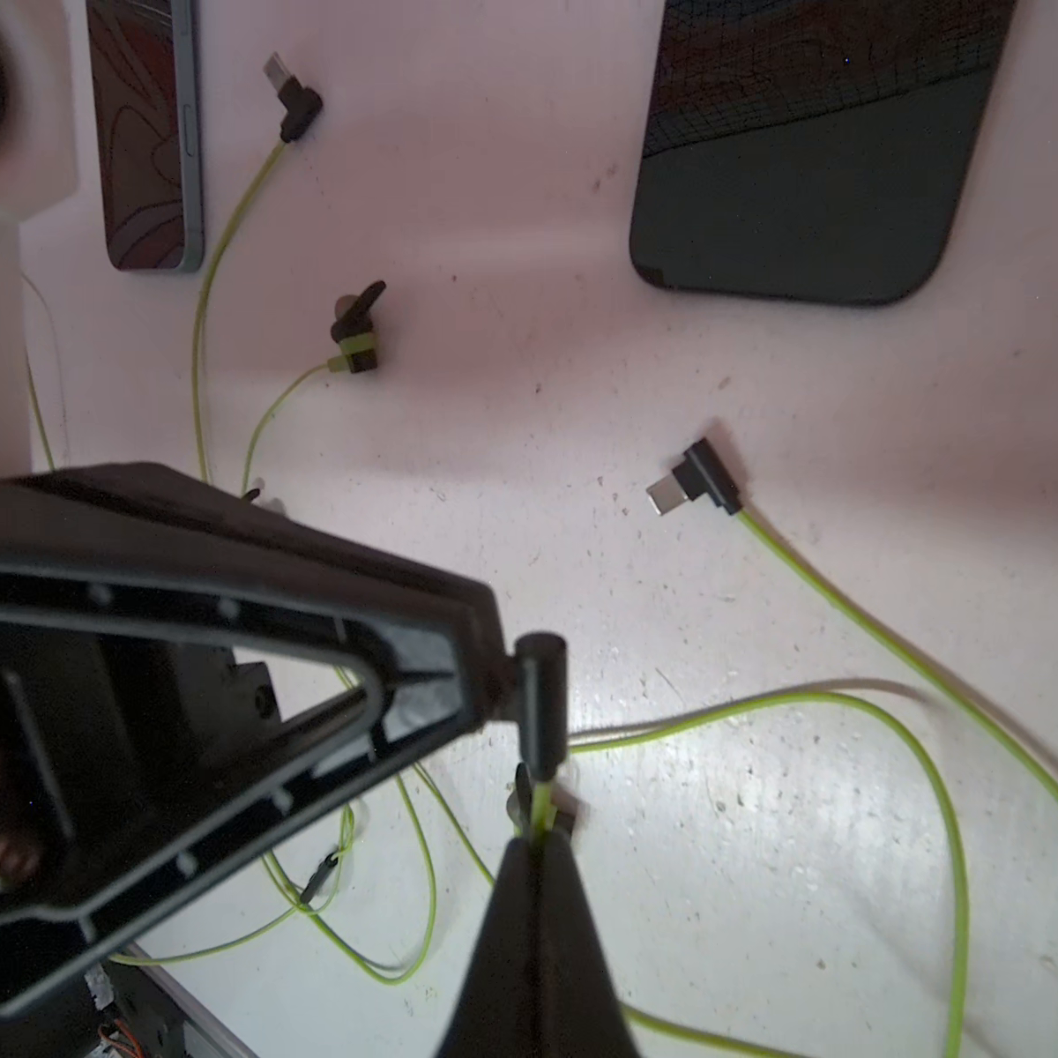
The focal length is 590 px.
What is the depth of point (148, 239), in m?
0.27
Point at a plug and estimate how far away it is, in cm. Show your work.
Pixel: (698, 479)
Edges: (659, 513), (727, 470)
Apparent size = √((727 - 659)² + (513 - 470)²) = 80 px
Actual size ≈ 2.2 cm
Distance from the camera = focal length · actual size / apparent size = 590 · 2.2 / 80 = 16.2 cm
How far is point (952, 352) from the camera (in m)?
0.13
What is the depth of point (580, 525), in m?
0.18
